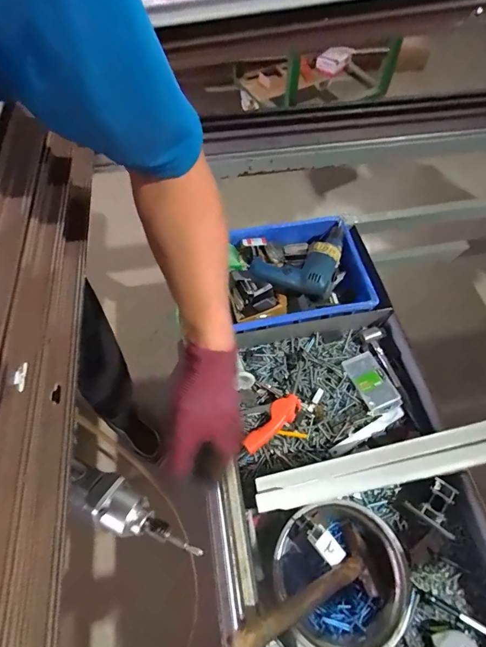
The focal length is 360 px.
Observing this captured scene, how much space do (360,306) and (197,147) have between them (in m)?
0.531

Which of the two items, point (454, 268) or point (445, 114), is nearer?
point (445, 114)

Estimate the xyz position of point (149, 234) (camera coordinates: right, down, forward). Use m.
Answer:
(-0.103, -0.099, 0.395)

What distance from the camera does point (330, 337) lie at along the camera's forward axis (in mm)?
833

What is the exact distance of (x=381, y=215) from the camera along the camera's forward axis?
36.08 inches

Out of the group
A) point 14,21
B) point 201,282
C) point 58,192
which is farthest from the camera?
point 58,192

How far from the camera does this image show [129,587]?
938 millimetres

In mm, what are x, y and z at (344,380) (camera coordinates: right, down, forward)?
(220, 123, 771)

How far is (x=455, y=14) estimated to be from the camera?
515 millimetres

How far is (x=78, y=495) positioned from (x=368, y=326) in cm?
67.6

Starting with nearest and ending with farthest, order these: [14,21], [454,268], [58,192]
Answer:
1. [14,21]
2. [58,192]
3. [454,268]

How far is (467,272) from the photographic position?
1.452 m

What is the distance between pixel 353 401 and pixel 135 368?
0.930 metres

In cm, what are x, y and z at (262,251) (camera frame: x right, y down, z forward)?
(4.8, -18.0, 88.0)

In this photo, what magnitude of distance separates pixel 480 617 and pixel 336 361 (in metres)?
0.492

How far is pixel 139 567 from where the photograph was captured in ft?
3.159

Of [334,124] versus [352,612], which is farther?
[334,124]

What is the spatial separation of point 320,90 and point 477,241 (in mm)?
1718

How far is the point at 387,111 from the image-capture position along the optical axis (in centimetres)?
72.3

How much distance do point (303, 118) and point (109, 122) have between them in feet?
1.801

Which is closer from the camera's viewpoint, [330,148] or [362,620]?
[362,620]

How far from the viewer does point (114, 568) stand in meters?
0.982

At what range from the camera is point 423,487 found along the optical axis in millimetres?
684
